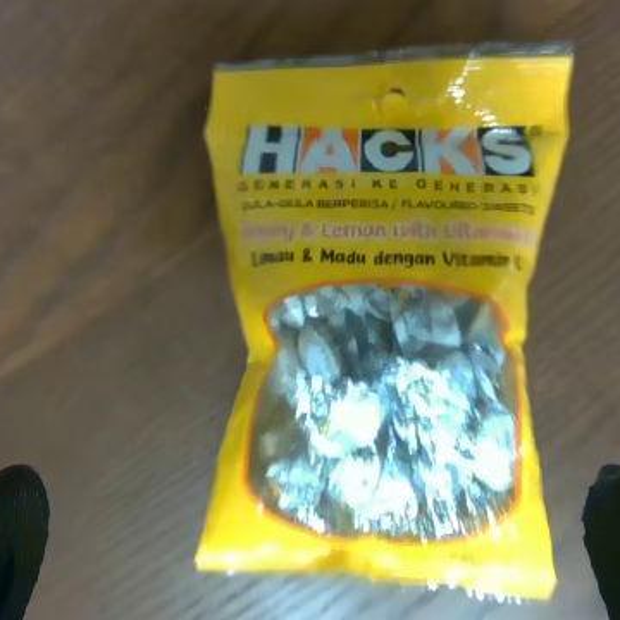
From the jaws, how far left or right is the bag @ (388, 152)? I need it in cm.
right: 2.2 cm

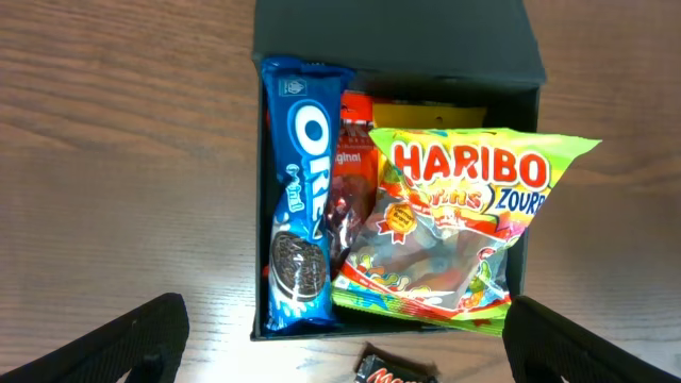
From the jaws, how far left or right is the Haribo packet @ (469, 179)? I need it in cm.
right: 7.8 cm

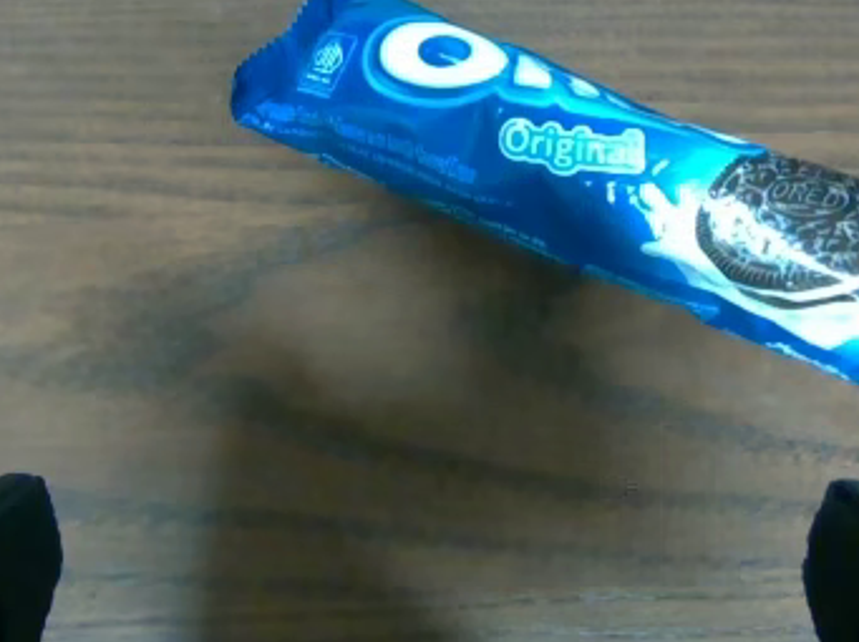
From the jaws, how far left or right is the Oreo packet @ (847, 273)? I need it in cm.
right: 8.7 cm

